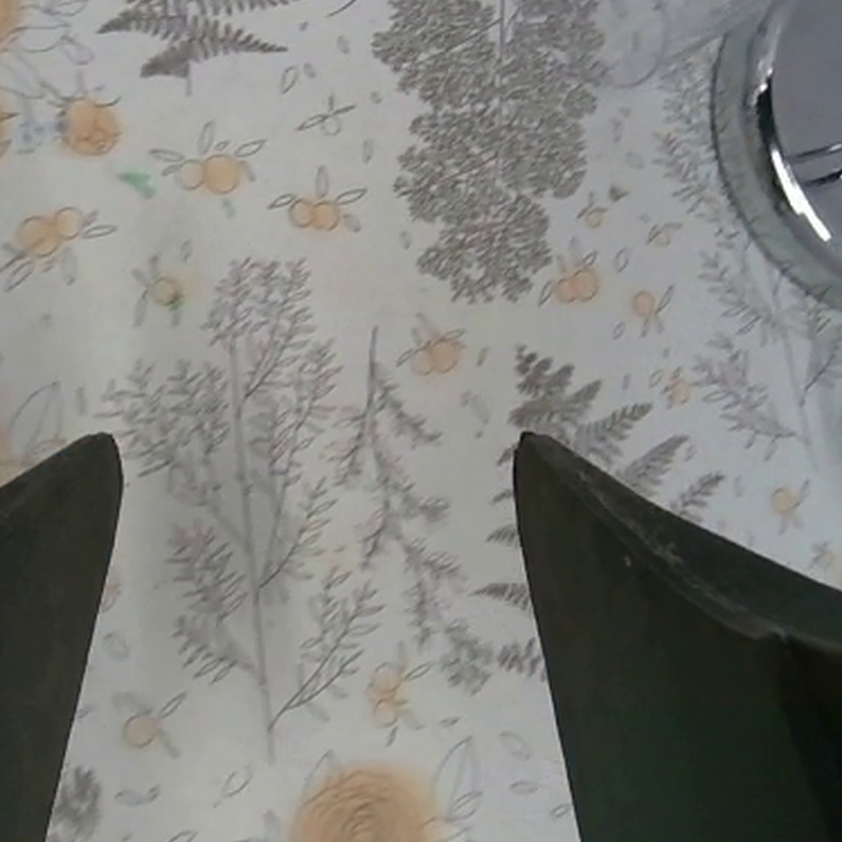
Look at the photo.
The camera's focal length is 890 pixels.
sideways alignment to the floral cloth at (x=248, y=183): left: 2.3cm
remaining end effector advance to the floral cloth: 14.4cm
